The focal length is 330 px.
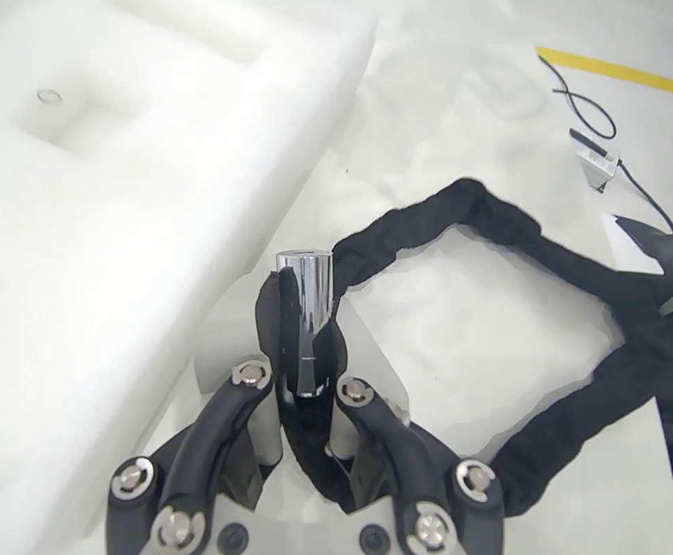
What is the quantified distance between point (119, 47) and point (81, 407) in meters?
0.185

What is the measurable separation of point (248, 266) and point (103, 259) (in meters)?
0.064

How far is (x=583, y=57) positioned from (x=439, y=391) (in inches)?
76.45

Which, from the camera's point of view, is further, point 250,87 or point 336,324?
point 250,87

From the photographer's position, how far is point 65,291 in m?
0.113

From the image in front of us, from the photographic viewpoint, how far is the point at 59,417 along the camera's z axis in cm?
9.4

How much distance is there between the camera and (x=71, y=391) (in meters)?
0.099

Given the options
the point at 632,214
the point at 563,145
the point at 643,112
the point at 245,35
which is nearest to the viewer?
the point at 245,35

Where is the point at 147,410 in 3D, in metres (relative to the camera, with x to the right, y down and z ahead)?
(-0.074, 0.052, 0.119)

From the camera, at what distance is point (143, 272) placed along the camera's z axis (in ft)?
0.397

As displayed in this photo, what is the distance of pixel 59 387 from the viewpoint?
0.324ft

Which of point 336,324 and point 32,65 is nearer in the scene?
point 336,324

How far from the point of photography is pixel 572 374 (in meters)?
0.189

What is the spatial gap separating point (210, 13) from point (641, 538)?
14.86 inches

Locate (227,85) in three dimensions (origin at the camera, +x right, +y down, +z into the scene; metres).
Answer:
(-0.057, -0.100, 0.175)

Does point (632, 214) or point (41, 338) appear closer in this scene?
point (41, 338)

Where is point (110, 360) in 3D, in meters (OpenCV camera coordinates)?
(-0.077, 0.028, 0.104)

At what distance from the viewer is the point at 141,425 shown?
0.387 ft

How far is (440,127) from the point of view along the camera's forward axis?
0.820 ft

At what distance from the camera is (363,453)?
0.255 ft

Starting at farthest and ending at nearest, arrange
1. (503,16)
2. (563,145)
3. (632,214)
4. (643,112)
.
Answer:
(643,112)
(632,214)
(503,16)
(563,145)

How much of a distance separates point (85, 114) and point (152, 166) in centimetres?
6.0

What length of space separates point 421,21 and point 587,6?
2.154m
